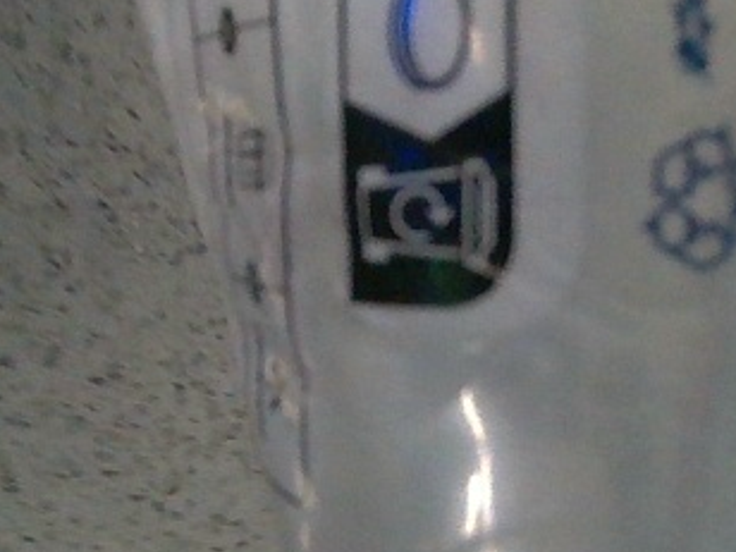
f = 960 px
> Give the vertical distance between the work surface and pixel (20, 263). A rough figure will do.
It's 0 cm up.
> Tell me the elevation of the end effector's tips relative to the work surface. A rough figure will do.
The tips are 11 cm up.
